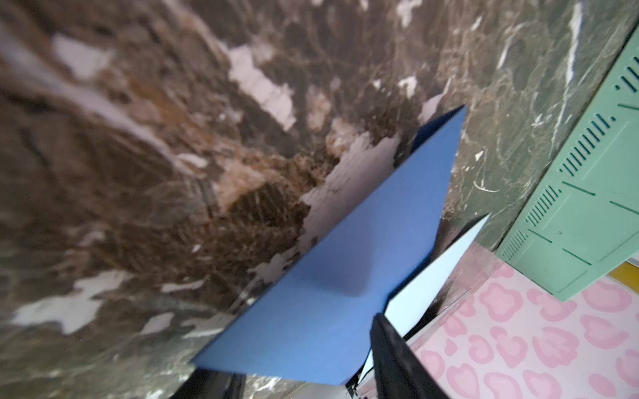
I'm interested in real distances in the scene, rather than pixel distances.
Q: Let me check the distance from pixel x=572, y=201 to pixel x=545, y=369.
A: ~517 millimeters
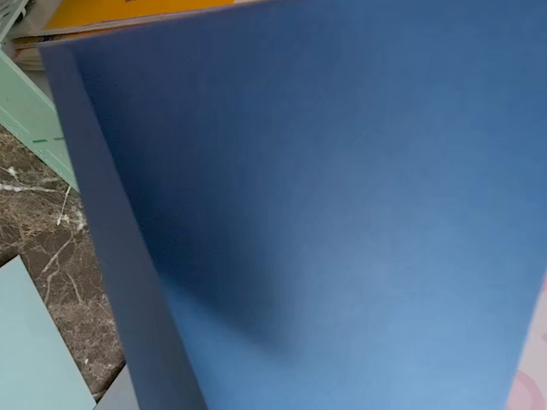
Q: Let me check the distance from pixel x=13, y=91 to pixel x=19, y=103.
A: ~12 millimeters
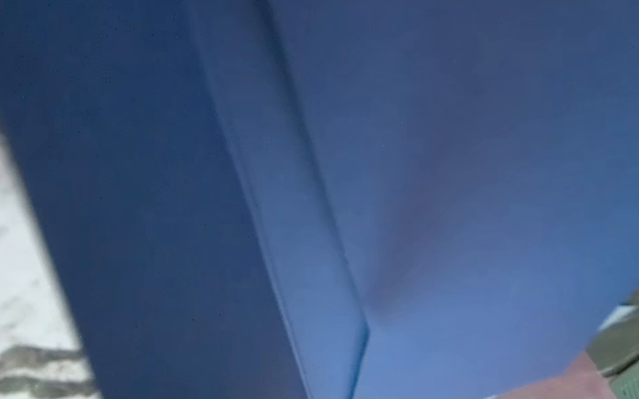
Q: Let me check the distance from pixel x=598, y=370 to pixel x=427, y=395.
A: ~191 millimeters
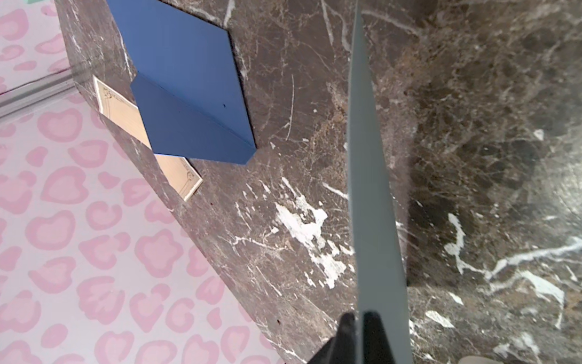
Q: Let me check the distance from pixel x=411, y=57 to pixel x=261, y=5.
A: ~110 millimeters
